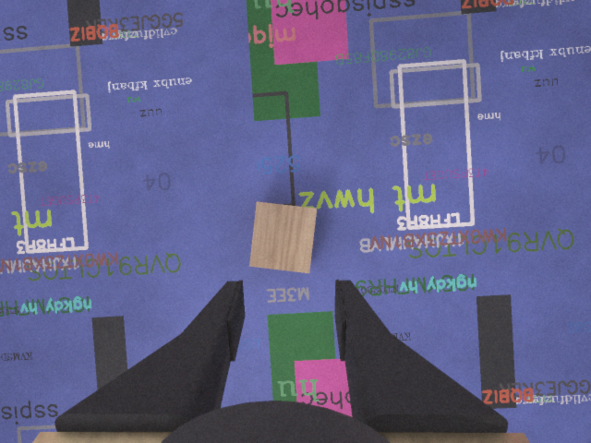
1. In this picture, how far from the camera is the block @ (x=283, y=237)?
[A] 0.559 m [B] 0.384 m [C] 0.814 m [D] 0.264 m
D
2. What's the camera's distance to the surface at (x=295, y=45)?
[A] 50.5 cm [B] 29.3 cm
B
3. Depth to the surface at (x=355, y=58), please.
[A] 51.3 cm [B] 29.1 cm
B
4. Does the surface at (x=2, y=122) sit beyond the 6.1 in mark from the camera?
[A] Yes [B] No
A
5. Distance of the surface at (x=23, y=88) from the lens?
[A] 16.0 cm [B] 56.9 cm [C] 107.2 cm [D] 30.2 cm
D
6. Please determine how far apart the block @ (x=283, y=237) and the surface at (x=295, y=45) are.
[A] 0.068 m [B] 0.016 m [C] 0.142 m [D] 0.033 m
C
